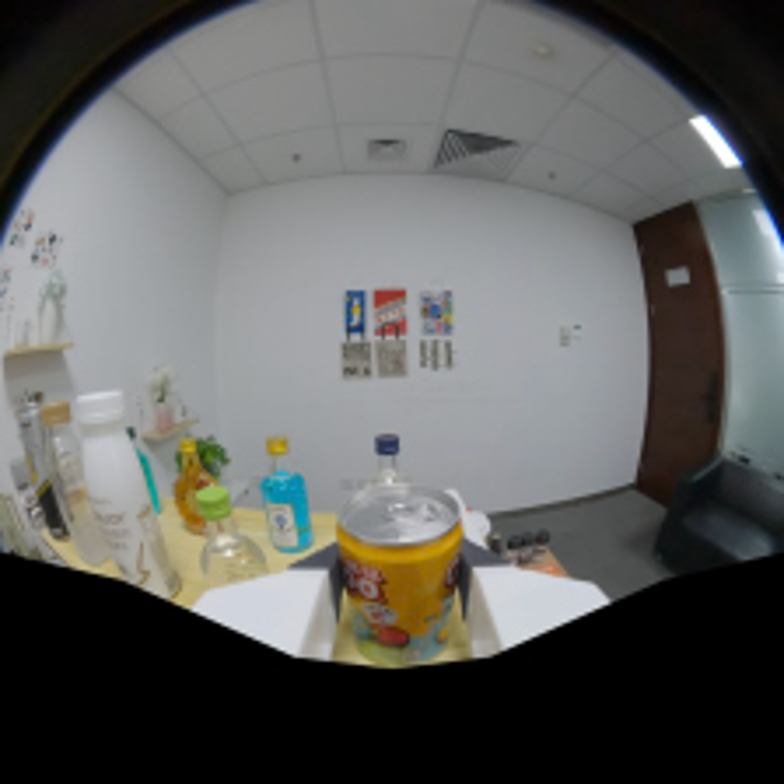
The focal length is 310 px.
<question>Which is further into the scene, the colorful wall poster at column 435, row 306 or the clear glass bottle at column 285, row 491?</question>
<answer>The colorful wall poster.</answer>
